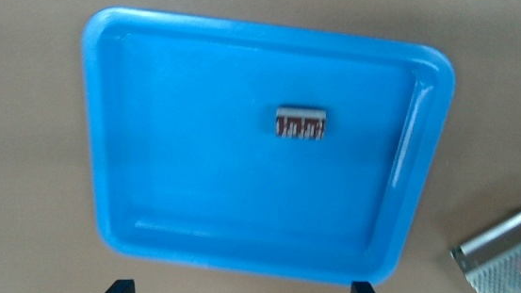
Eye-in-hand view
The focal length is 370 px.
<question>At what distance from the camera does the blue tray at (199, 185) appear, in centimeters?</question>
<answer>About 40.6 centimeters.</answer>
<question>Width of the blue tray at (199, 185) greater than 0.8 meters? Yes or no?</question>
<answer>No.</answer>
